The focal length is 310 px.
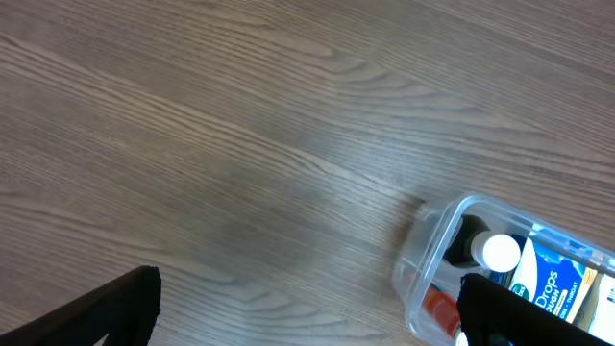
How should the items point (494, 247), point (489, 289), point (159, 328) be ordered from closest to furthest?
point (489, 289), point (494, 247), point (159, 328)

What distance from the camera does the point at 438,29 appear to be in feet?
1.186

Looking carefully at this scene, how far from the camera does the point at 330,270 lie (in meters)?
0.354

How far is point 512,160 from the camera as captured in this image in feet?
1.181

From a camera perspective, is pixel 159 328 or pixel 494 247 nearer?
pixel 494 247

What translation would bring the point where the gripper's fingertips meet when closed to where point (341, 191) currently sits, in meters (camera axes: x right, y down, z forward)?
(0.038, -0.013, 0.261)

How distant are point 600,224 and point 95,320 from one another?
0.485 m

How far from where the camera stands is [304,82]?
35.8 cm

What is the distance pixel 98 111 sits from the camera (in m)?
0.354

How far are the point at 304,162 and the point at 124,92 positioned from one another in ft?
0.725

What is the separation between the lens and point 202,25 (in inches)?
14.08

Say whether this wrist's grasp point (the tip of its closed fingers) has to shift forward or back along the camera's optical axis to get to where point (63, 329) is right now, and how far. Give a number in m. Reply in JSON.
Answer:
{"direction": "back", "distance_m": 0.036}

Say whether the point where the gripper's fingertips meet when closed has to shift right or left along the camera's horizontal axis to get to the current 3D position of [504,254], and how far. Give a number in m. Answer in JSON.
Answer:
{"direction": "right", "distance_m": 0.152}

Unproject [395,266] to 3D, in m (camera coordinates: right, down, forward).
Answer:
(0.099, 0.106, 0.355)

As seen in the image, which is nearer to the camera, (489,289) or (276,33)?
(489,289)

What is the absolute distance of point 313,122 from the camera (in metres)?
0.357

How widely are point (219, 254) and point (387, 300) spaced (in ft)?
0.650

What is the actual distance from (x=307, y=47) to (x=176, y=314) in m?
0.339

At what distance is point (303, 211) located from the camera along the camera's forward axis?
35.5 centimetres

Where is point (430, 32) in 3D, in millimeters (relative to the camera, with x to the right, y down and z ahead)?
(141, -165, 361)

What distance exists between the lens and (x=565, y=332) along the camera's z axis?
6.1cm

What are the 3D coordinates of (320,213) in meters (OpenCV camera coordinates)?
(0.013, 0.046, 0.355)

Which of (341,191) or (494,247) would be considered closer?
(494,247)

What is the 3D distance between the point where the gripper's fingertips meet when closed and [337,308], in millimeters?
287

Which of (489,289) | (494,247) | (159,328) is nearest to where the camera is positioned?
(489,289)

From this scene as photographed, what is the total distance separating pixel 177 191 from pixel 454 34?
36.8 centimetres

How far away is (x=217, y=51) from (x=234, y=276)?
257 millimetres
